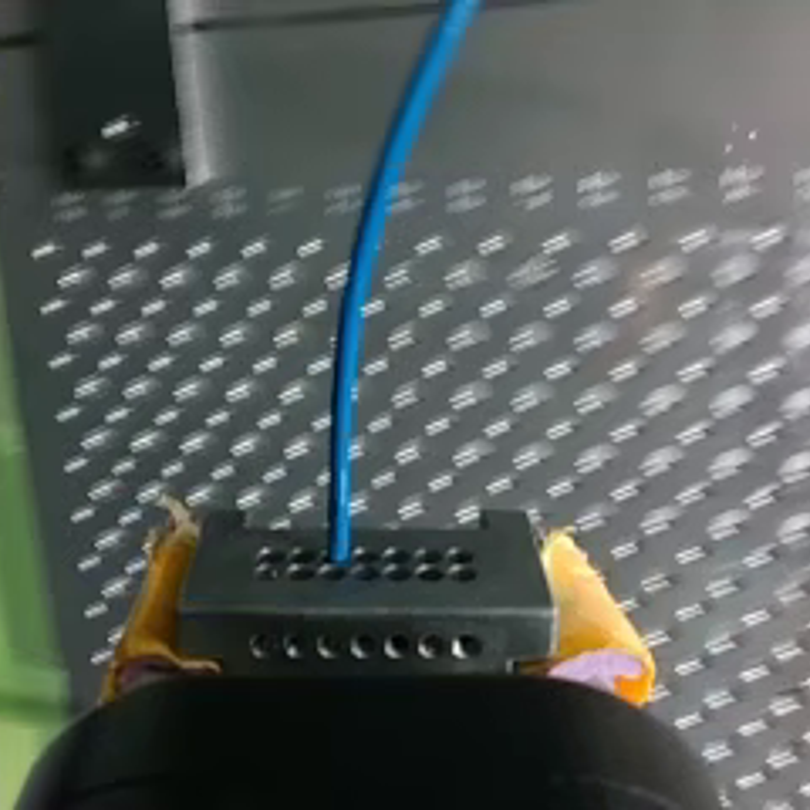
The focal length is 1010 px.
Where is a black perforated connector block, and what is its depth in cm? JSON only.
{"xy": [437, 605], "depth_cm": 10.8}
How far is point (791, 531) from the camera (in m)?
0.32
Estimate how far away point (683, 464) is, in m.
0.32
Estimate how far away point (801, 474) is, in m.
0.31
